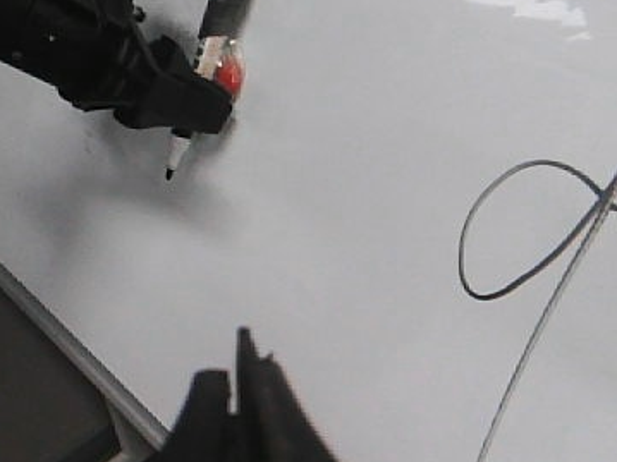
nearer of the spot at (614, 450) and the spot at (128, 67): the spot at (614, 450)
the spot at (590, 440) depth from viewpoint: 39 centimetres
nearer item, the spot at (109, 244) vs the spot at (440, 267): the spot at (440, 267)
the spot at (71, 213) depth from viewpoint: 67 centimetres
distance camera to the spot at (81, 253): 66 centimetres
